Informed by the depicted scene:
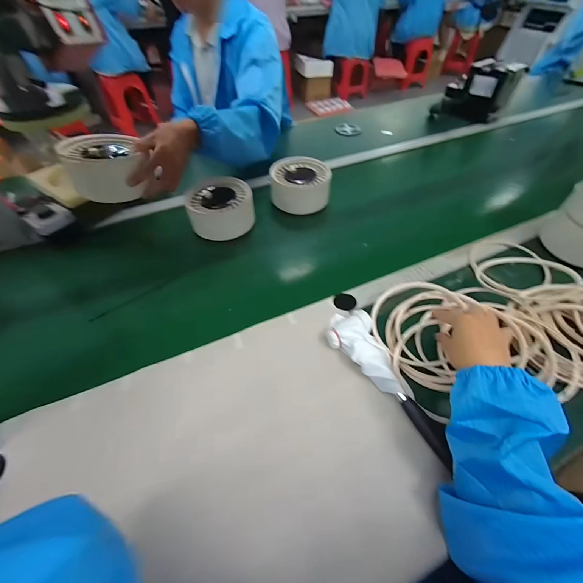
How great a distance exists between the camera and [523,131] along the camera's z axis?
1.358 metres

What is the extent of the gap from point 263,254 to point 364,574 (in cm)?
62.6

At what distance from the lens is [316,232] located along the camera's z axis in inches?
30.17

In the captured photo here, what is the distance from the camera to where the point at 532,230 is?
23.40 inches

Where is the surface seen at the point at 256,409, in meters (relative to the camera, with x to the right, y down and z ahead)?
(-0.051, 0.171, 0.399)

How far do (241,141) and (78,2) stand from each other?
342mm

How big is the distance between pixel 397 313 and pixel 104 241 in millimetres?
696

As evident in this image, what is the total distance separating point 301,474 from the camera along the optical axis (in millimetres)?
351

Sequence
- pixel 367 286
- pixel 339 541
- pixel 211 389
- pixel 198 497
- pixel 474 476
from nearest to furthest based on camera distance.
pixel 474 476 < pixel 339 541 < pixel 198 497 < pixel 211 389 < pixel 367 286

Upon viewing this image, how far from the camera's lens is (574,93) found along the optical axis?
4.102 ft

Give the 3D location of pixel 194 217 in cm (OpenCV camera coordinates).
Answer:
(-20.1, -15.4, 57.0)

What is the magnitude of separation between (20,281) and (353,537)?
666mm

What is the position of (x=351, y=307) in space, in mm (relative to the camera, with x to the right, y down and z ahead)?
(105, 27, 476)

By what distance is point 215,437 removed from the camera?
1.242 ft

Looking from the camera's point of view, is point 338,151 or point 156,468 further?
point 338,151

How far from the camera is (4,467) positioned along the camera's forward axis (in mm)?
328

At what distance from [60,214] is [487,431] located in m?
0.800

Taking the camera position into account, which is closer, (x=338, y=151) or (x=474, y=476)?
(x=474, y=476)

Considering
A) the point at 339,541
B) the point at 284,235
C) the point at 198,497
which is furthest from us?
the point at 284,235

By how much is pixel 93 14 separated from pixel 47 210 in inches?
14.61

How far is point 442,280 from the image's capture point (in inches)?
20.98

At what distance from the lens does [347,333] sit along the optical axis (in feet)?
1.348

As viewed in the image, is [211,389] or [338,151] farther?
[338,151]
